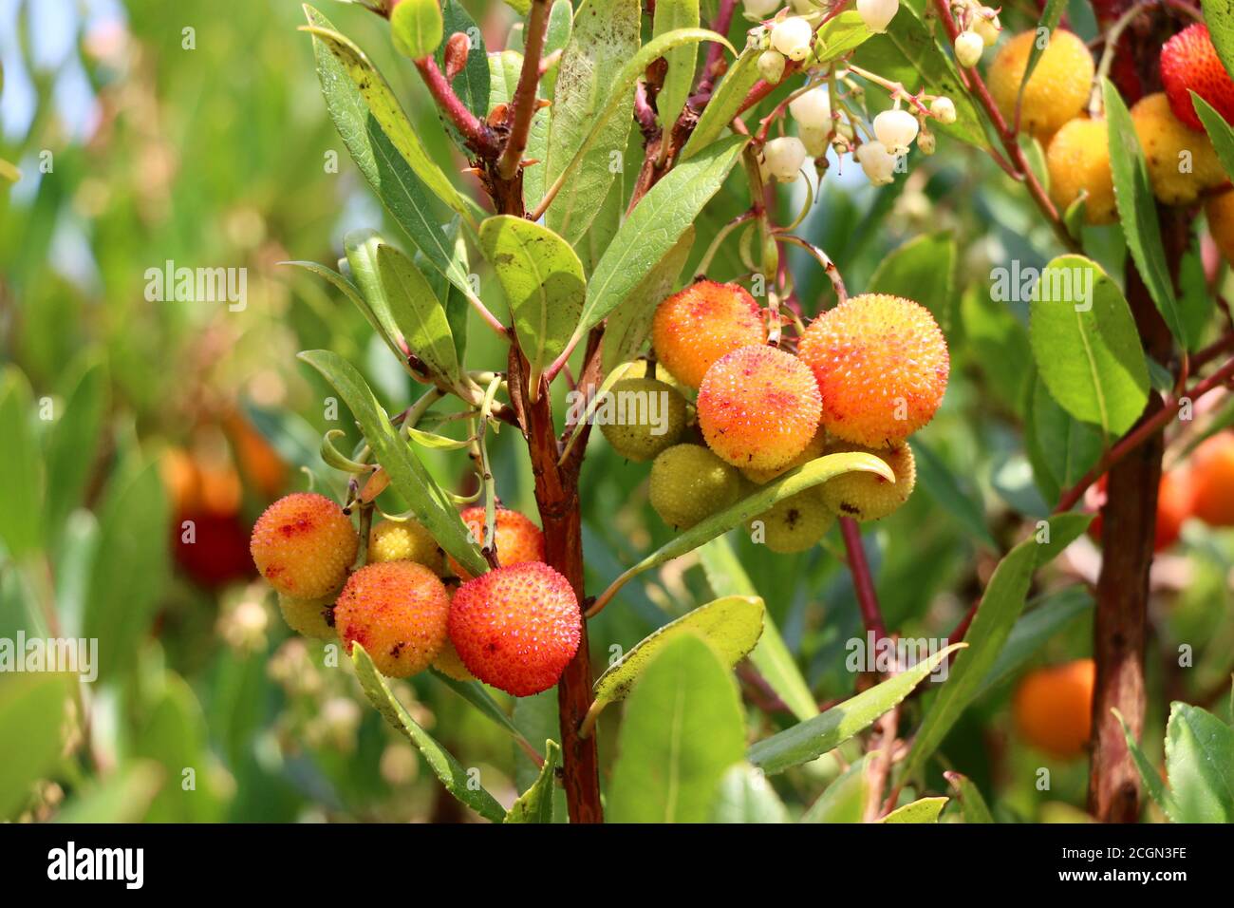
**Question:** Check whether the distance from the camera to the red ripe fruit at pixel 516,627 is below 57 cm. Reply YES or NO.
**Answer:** YES

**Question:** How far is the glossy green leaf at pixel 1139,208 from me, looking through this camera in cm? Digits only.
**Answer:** 36.1

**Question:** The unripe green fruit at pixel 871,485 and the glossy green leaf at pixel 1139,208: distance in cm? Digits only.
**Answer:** 8.1

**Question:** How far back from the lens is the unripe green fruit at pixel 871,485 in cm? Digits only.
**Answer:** 32.3

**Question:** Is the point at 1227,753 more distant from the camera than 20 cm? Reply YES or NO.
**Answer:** YES

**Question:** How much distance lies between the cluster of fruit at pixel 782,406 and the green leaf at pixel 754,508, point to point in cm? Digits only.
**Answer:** 1.6

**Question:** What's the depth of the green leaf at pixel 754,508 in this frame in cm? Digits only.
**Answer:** 30.2

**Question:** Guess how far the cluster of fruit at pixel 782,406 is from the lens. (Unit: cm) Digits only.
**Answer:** 30.3

